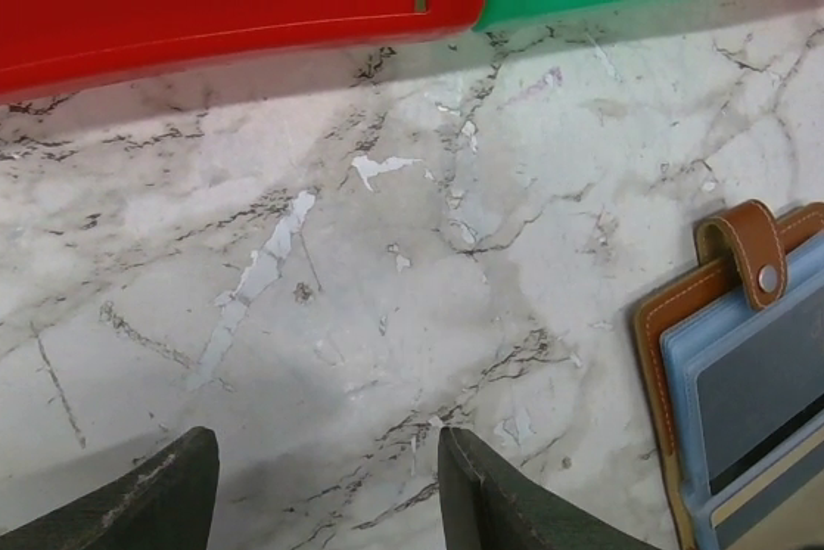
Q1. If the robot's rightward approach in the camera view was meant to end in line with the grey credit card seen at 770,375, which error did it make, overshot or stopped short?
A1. stopped short

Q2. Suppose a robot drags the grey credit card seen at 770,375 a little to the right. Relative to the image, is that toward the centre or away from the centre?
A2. away from the centre

